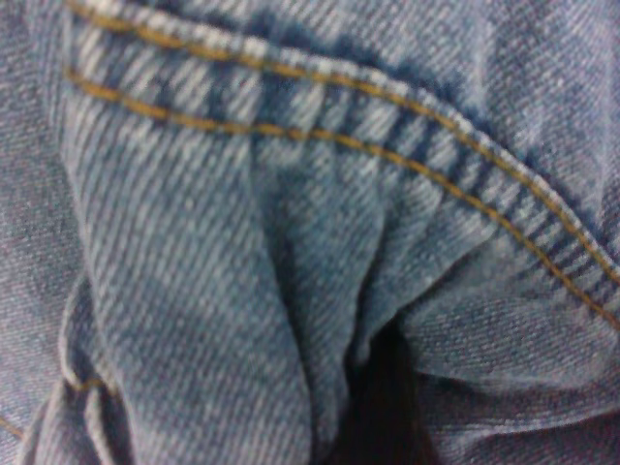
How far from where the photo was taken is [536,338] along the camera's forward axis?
11.1 cm

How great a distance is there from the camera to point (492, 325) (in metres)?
0.110

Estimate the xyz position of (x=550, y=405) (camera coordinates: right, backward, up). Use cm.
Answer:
(4.7, -11.9, -3.3)

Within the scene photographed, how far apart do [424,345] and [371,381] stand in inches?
0.63

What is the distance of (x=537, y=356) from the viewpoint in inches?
4.37

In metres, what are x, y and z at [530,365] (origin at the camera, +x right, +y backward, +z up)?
(0.040, -0.112, -0.024)

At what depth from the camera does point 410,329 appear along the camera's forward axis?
10.9 cm

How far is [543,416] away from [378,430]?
48 mm

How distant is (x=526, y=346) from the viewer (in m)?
0.111

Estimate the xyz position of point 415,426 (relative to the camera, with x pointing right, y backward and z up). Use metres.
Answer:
(0.015, -0.088, -0.028)

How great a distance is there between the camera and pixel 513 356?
11.0cm

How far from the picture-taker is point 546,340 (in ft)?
0.364

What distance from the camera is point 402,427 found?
0.088m

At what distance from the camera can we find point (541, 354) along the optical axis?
0.111m
